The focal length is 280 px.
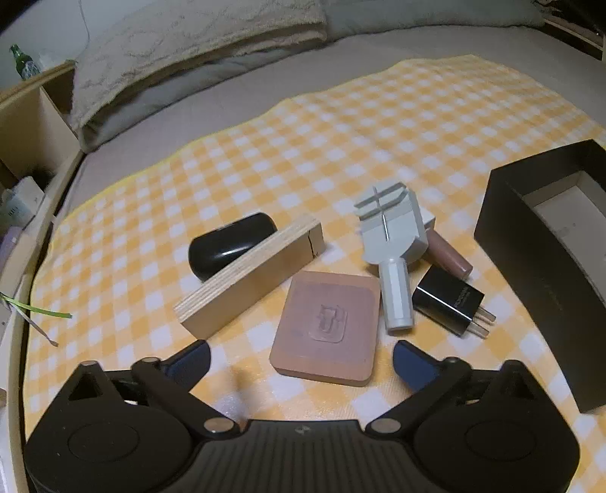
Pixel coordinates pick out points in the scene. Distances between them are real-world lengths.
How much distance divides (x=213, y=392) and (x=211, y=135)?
1.222 ft

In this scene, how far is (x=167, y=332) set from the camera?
0.209 m

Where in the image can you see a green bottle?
(23, 63)

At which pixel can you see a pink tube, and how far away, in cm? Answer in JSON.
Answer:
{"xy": [449, 256], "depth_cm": 18.4}

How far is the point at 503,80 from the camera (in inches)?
13.55

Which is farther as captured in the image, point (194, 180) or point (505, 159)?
point (194, 180)

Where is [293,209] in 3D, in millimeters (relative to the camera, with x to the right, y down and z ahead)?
(-8, -64, 266)

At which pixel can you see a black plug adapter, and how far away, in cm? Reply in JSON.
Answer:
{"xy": [449, 303], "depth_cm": 16.4}

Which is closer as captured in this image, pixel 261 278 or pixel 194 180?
pixel 261 278

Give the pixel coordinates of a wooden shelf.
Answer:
(27,125)

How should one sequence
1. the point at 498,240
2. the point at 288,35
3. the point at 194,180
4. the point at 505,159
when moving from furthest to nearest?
the point at 288,35, the point at 194,180, the point at 505,159, the point at 498,240

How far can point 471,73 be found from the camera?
36.4cm

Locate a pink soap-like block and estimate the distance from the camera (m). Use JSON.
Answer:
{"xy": [328, 326], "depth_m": 0.176}

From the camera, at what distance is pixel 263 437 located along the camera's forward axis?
57 mm

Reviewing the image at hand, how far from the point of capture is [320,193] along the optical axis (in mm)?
273

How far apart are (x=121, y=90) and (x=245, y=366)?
0.687 meters

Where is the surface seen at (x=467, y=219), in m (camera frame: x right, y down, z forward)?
(0.147, -0.051, 0.217)

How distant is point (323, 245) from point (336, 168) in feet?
0.374

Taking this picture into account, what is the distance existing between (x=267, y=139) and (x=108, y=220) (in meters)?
0.246

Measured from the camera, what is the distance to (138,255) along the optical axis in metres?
0.269

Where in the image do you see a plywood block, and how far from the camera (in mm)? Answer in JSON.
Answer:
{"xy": [250, 279], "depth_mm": 195}

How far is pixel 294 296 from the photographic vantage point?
0.633 feet

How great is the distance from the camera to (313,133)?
33.5 centimetres
